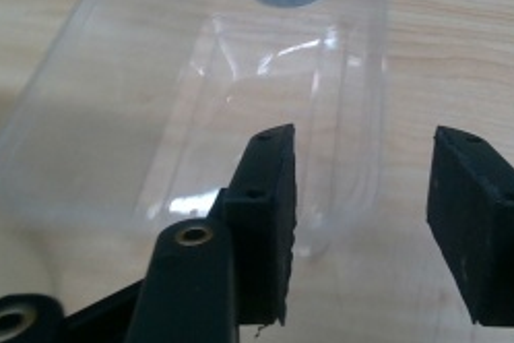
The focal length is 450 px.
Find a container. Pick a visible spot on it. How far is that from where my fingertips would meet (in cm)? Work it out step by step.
Where the fingertips would meet: pixel (354, 170), depth ≈ 11.2 cm
Container: pixel (217, 46), depth ≈ 24.2 cm
Ahead = object depth - fingertip depth = 24.2 - 11.2 = 13.0 cm
Right of the fingertips ≈ -6.3 cm
Down from the fingertips ≈ -5.9 cm
Straight-line distance = sqrt(ahead^2 + right^2 + down^2) = sqrt(13.0^2 + (-6.3)^2 + (-5.9)^2) = 15.6 cm
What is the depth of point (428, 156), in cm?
19.5
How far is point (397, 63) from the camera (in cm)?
22.6
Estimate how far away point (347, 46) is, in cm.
23.5
